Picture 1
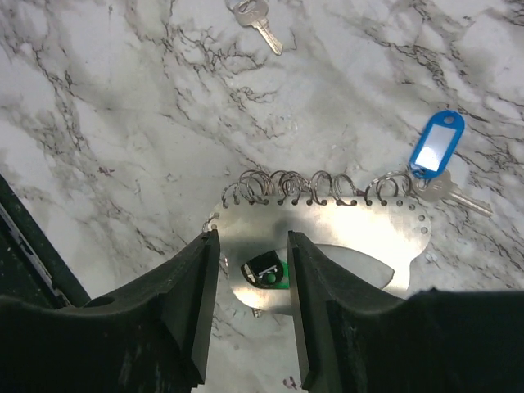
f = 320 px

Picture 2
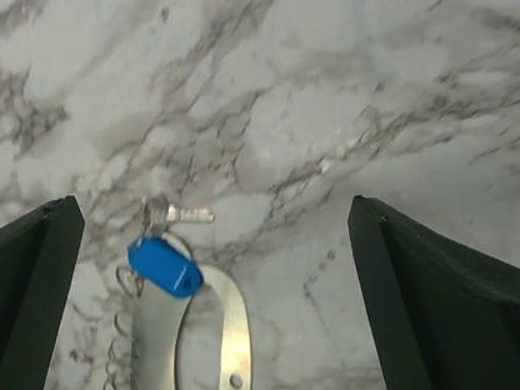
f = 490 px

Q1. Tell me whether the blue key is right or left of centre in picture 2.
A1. left

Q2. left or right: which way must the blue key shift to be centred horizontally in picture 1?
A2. left

